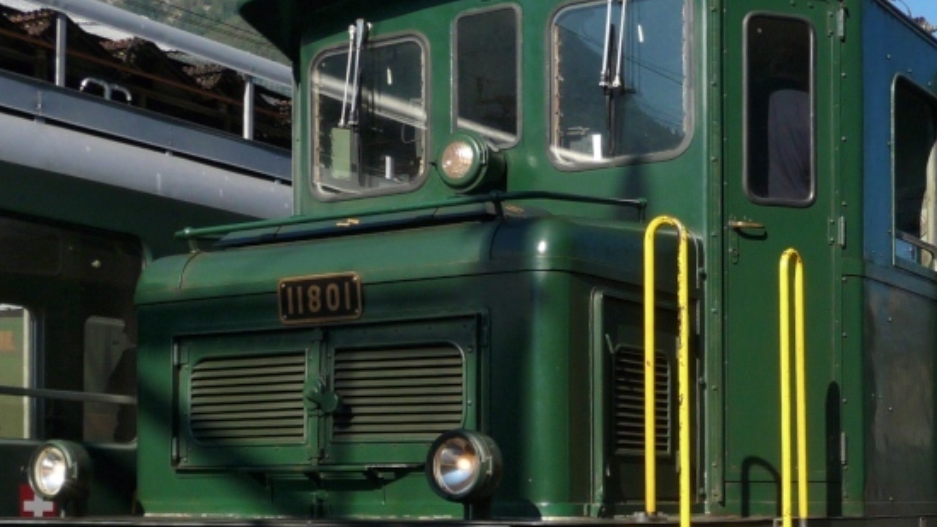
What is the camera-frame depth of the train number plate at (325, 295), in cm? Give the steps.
Edges: (278, 302), (362, 296)
Real span across the line of sight ≈ 28.1 cm
Apparent span = √((362 − 278)² + (302 − 296)²) = 84 px
Focal length ≈ 1410 px
Depth = focal length × real span / apparent span = 1410 × 28.1 / 84 = 471.7 cm
